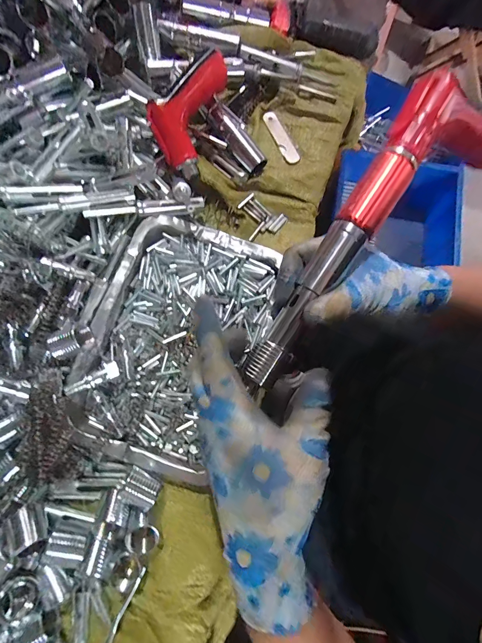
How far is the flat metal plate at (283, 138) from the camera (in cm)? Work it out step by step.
Edge pixels: (266, 112), (296, 164)
Physical size ≈ 8.0 cm
Apparent size = sqrt((296 - 266)^2 + (164 - 112)^2) = 60 px
Focal length ≈ 320 px
Distance from the camera = focal length * physical size / apparent size = 320 * 8.0 / 60 = 42.7 cm
